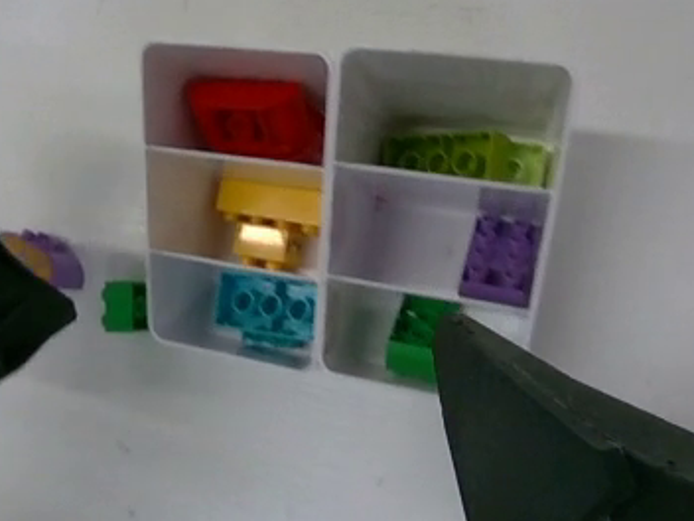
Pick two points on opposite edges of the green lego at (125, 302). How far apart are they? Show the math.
Real size ≈ 3.0 cm
Opposite edges: (125, 281), (125, 330)
Apparent size = 330 - 281 = 49 px
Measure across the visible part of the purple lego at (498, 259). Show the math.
Real size ≈ 3.3 cm
Opposite edges: (468, 254), (536, 266)
Apparent size = sqrt((536 - 468)^2 + (266 - 254)^2) = 69 px
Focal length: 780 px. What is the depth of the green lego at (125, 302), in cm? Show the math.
Distance = focal length * real size / apparent size = 780 * 3.0 / 49 = 47.8 cm
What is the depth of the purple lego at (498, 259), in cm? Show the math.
Distance = focal length * real size / apparent size = 780 * 3.3 / 69 = 37.3 cm
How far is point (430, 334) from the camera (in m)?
0.405
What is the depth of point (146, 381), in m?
0.494
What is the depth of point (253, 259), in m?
0.442
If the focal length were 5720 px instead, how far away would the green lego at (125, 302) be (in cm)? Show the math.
Distance = focal length * real size / apparent size = 5720 * 3.0 / 49 = 350.2 cm
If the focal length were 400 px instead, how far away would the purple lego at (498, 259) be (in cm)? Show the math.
Distance = focal length * real size / apparent size = 400 * 3.3 / 69 = 19.1 cm
